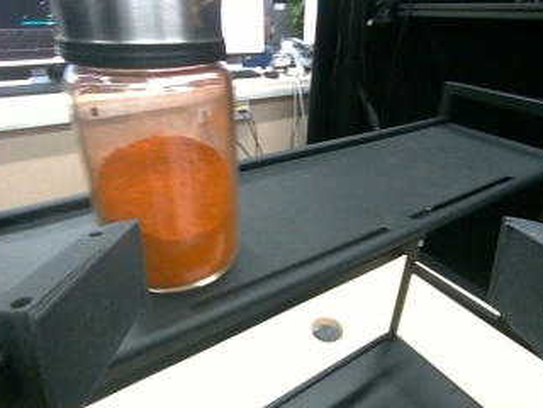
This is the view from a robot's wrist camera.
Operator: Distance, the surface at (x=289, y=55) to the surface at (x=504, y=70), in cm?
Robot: Around 125.6 cm.
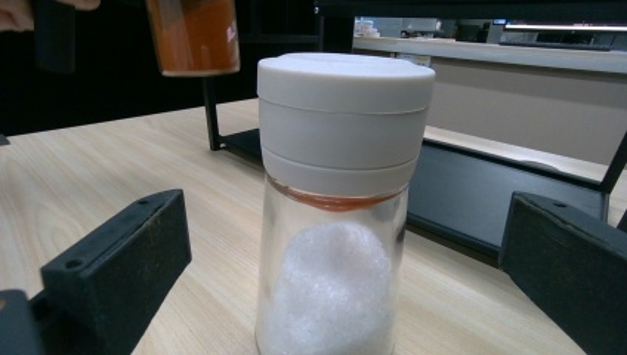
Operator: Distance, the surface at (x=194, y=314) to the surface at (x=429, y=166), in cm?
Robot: Around 30.7 cm.
